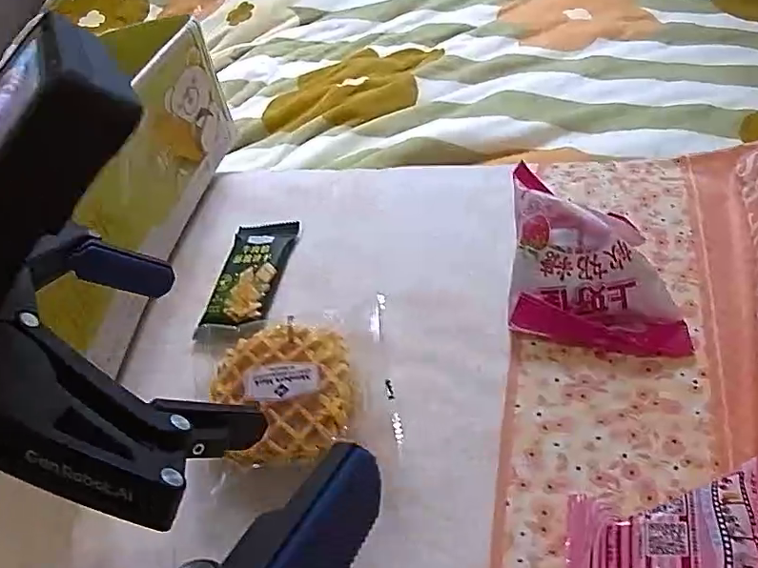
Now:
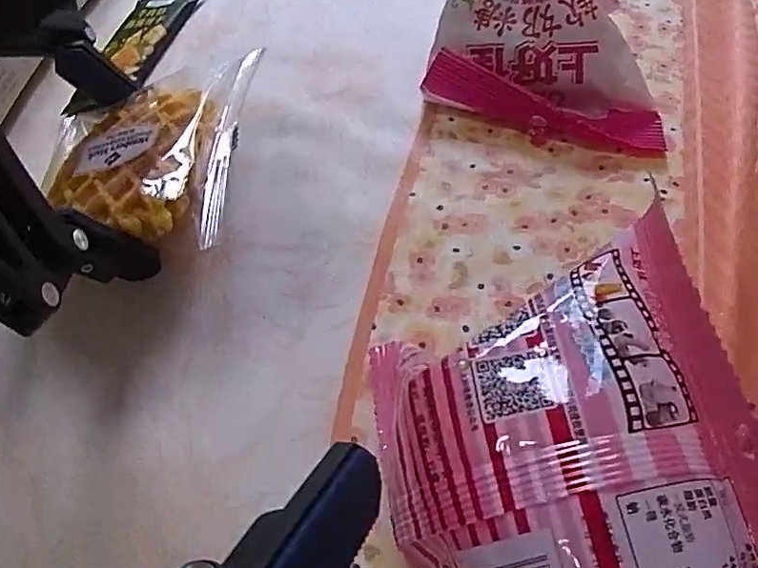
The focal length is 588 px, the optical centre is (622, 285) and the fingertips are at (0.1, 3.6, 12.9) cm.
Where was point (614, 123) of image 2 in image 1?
[653, 334]
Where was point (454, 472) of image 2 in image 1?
out of view
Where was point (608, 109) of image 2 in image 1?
[648, 323]
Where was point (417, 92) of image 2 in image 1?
[506, 326]
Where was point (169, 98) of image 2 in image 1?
[307, 336]
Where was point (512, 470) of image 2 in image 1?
out of view
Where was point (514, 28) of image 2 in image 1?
[572, 273]
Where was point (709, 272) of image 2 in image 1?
[734, 439]
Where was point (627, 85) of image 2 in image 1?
[660, 305]
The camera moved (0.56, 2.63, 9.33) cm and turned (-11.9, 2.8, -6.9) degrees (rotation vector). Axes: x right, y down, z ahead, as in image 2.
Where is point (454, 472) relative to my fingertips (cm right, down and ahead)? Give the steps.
Same point in image 1: out of view, so can't triangulate
Depth by eye ≈ 11.1 cm
Right of the camera ≈ -3.4 cm
Down from the camera ≈ 3.8 cm
Offset = (right, down, depth) − fingertips = (-3.4, 3.8, 11.1) − (0.1, 3.6, 12.9) = (-3.5, 0.2, -1.8) cm
Would the fingertips close on that exact spot? maybe
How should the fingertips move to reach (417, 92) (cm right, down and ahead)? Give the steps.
Same point in image 1: (506, 326)
Lens distortion: too large to triangulate
Depth by eye ≈ 22.8 cm
Right of the camera ≈ -8.7 cm
Down from the camera ≈ -8.1 cm
Offset = (right, down, depth) − fingertips = (-8.7, -8.1, 22.8) − (0.1, 3.6, 12.9) = (-8.8, -11.7, 9.9) cm
Would the fingertips close on that exact spot? no
